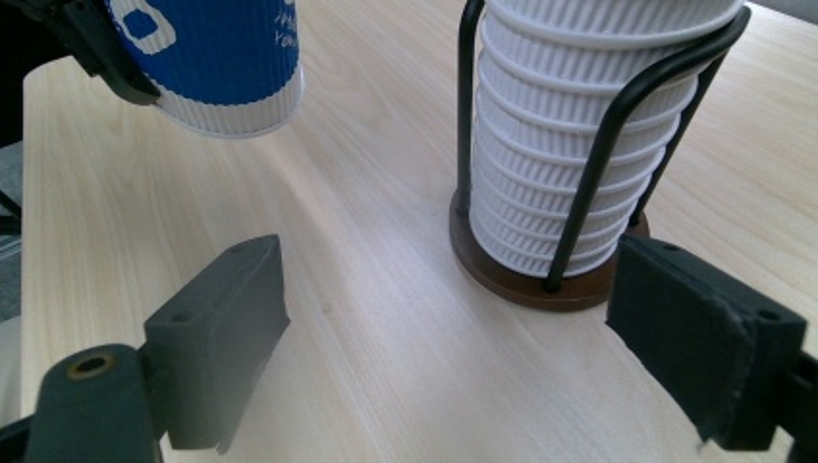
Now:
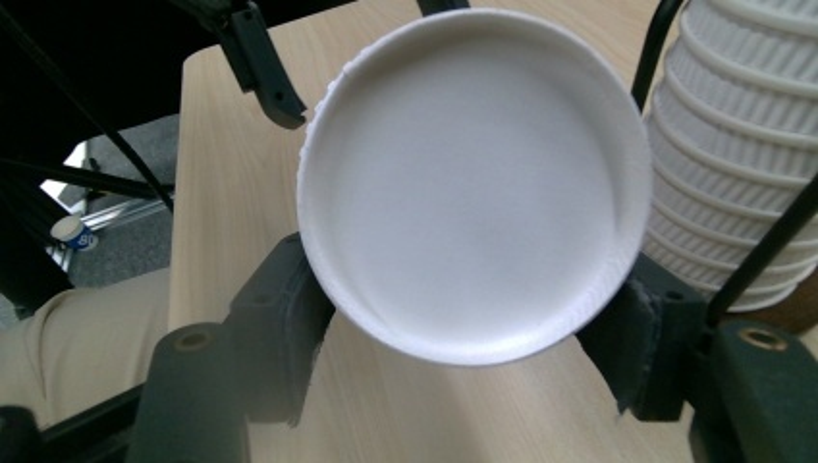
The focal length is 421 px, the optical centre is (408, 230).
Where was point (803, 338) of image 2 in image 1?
hidden
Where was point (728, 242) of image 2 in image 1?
[550, 217]
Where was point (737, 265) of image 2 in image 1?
[562, 236]
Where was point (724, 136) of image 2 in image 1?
[525, 127]
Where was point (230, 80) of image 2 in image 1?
[81, 92]
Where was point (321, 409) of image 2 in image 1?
hidden
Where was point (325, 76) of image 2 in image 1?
hidden
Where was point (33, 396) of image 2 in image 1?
out of view
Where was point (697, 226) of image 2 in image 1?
[525, 206]
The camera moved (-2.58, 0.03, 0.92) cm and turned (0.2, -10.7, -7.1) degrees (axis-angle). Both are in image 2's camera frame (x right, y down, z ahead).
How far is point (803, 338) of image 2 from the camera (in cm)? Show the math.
Match in image 1: hidden, so can't triangulate
Depth by eye ~ 18.4 cm
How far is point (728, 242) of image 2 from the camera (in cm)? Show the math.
Match in image 1: (550, 217)
Lens distortion: small
Without the rotation = (550, 217) rotated by (-0.2, 10.7, 7.1) degrees = (645, 242)
Disparity in x = 645 - 728 = -83 px
Pixels from centre = 645 - 408 = 237 px
Depth = (focal length * move right - pixels from centre * move ahead) / disparity = (421 * (-2.58) - 237 * 0.92) / (-83) = (-1086.18 - 218.04) / (-83) = -1304.22 / (-83) = 15.7 cm
